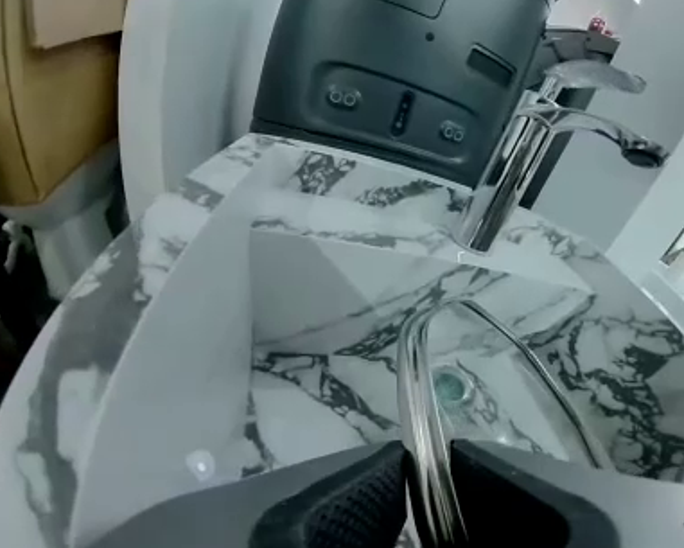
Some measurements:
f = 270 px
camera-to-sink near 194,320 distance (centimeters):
11.1
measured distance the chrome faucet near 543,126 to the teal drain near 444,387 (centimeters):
27.3
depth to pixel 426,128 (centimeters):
53.9
